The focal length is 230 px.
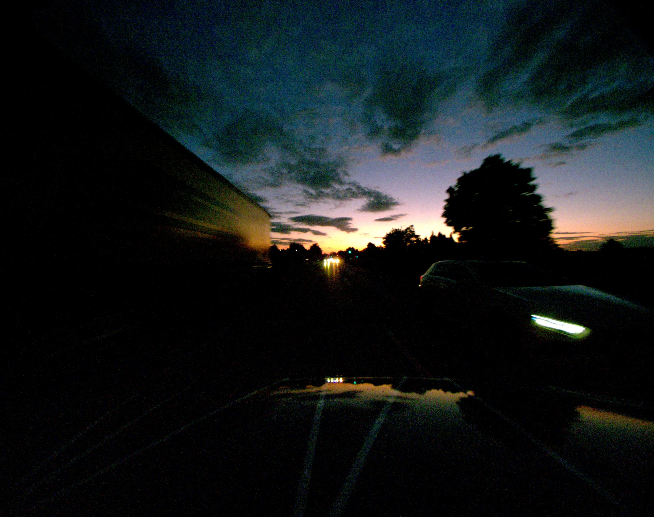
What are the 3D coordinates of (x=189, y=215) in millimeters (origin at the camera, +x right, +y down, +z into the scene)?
(-3119, -1028, 5166)

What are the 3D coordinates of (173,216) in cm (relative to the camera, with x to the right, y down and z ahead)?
(-313, -89, 465)

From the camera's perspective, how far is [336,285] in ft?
43.4

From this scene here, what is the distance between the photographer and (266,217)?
11.6m

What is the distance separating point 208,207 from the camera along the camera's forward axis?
592 centimetres

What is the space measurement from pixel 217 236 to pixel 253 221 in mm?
3460

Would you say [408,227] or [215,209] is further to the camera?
[408,227]

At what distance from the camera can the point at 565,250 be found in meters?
62.6

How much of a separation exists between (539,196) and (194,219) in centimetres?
3304

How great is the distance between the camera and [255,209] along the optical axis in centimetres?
971

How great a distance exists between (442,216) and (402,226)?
3452 cm

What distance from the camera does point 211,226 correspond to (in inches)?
242

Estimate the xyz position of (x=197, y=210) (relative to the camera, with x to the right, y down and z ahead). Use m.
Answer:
(-3.11, -1.19, 5.44)

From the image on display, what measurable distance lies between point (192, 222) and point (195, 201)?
51cm

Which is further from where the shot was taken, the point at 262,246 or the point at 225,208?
the point at 262,246

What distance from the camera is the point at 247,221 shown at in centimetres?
879

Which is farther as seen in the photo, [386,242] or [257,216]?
[386,242]

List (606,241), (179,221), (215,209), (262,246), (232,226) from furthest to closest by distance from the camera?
(606,241), (262,246), (232,226), (215,209), (179,221)

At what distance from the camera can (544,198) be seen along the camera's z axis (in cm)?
2527

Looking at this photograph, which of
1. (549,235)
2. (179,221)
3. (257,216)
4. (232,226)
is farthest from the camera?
(549,235)

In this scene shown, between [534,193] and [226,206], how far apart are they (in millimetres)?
32349

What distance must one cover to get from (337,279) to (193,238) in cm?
1254

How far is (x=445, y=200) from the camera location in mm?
33061
